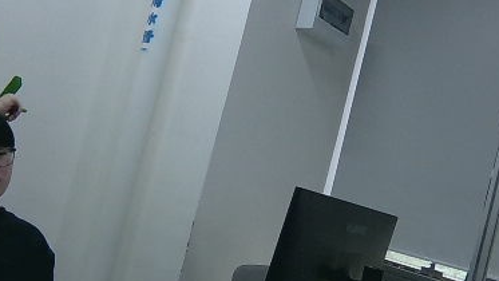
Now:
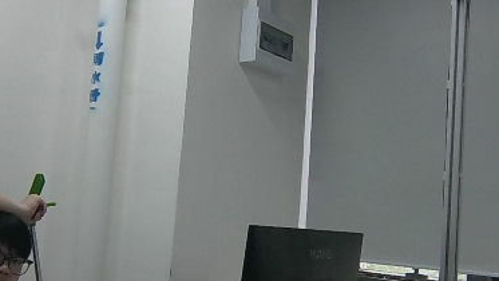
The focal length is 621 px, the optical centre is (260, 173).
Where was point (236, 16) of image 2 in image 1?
out of view
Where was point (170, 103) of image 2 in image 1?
[221, 57]
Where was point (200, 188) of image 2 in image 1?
[235, 145]
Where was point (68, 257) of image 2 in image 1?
[96, 191]
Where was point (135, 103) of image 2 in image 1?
[186, 51]
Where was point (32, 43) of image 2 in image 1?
out of view
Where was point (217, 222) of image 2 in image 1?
[246, 183]
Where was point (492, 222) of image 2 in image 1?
out of view
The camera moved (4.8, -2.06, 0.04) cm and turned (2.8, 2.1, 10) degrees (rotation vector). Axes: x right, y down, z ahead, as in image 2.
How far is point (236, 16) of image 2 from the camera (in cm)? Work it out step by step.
In image 1: out of view, so can't triangulate
Depth ≈ 273.8 cm
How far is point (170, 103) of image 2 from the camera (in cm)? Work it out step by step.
In image 1: (221, 57)
Lens distortion: small
Without the rotation = (221, 57) rotated by (-2.8, -2.1, -10) degrees = (182, 98)
Disparity in x = 182 - 170 = 12 px
Pixels from centre = 182 - 260 = -78 px
Depth = (focal length · move right - pixels from centre · move ahead) / disparity = (621 · 4.8 - (-78) · 0.04) / 12 = (2980.8 - (-3.12)) / 12 = 2983.92 / 12 = 248.7 cm
